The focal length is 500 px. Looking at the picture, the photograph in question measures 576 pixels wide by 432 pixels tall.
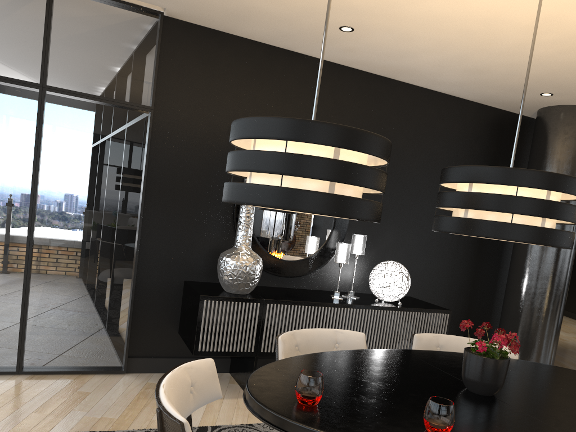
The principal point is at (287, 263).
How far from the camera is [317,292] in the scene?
14.2ft

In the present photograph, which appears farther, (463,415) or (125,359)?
(125,359)

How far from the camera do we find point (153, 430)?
9.81ft

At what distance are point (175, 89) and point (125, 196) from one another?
0.90m

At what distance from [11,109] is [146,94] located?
909mm

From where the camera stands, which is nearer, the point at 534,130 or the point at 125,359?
the point at 125,359

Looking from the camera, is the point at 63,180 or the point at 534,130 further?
the point at 534,130

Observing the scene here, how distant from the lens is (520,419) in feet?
6.03

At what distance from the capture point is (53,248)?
3594 millimetres

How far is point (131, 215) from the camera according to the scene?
12.4 ft

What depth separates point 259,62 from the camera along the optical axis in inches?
157

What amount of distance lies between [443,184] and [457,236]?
3021mm

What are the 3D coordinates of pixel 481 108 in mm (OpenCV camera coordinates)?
(1906, -1526, 4898)

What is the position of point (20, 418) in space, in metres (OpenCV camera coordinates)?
(-1.59, 0.92, 2.95)

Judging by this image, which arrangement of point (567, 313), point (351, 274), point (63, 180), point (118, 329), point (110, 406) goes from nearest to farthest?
point (110, 406)
point (63, 180)
point (118, 329)
point (351, 274)
point (567, 313)

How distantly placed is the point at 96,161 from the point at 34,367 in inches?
62.3

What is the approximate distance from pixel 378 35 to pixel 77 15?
2107mm

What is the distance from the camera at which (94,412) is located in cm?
316

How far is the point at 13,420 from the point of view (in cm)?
291

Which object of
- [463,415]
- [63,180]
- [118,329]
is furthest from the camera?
[118,329]

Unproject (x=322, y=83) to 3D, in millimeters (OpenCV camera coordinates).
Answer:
(289, -1529, 4218)

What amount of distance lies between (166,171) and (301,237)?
1.26m

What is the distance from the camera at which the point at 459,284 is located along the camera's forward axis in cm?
511
